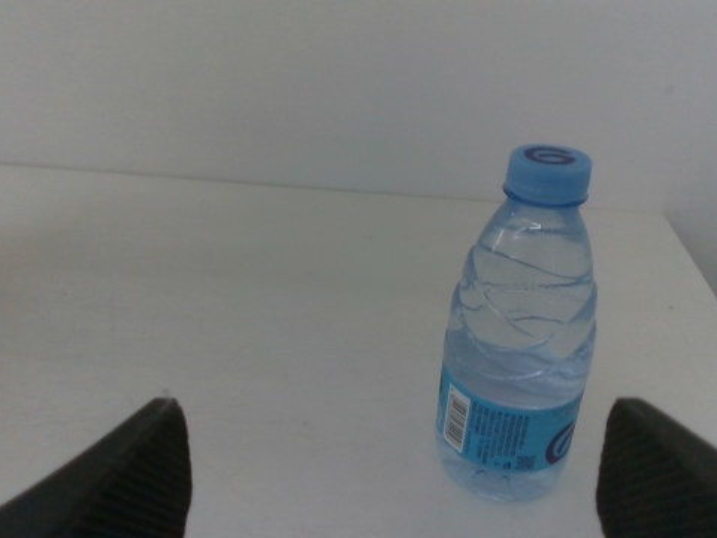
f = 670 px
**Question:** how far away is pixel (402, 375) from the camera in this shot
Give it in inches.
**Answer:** 15.5 inches.

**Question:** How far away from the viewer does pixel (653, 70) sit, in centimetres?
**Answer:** 55.1 centimetres.

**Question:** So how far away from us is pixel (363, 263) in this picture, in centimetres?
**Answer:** 51.0 centimetres.

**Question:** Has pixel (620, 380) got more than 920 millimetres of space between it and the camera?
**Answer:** No.

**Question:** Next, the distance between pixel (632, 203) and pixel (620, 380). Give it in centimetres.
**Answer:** 26.5 centimetres.

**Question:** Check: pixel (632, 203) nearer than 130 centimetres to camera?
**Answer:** Yes.

